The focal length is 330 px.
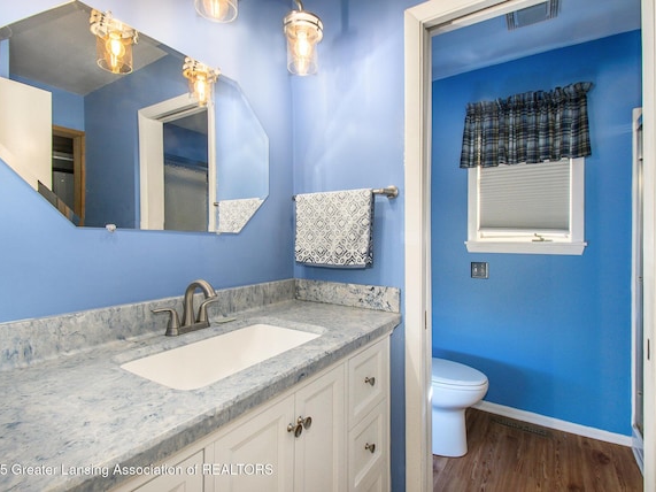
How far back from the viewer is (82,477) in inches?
17.3

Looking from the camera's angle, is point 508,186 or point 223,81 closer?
point 223,81

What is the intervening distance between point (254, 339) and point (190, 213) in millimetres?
520

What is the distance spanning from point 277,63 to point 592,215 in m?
2.01

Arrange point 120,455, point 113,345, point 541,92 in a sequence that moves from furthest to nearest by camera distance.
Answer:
1. point 541,92
2. point 113,345
3. point 120,455

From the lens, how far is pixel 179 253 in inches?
46.9

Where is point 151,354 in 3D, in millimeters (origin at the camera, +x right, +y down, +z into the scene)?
(-480, 296, 923)

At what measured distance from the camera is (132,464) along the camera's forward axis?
49 cm

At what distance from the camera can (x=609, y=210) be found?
1.90 m

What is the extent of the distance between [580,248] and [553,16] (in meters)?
1.31

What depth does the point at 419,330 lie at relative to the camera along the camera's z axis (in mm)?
1298

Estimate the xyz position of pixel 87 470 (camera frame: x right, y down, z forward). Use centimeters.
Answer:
(-31, 30, 45)

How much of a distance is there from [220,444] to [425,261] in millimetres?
963

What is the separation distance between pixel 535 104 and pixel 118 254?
2.41 meters

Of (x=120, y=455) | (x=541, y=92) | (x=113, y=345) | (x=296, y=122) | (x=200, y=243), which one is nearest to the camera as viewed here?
(x=120, y=455)

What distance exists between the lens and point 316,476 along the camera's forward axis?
2.96ft

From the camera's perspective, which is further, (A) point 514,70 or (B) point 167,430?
(A) point 514,70

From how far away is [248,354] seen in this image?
1185 mm

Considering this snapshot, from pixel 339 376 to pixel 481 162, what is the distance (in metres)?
1.90

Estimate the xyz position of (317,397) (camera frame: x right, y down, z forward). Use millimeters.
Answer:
(-26, 414, 907)

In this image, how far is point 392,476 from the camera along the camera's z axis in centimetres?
135

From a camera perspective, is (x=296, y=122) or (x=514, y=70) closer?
(x=296, y=122)

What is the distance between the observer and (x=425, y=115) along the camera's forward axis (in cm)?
132
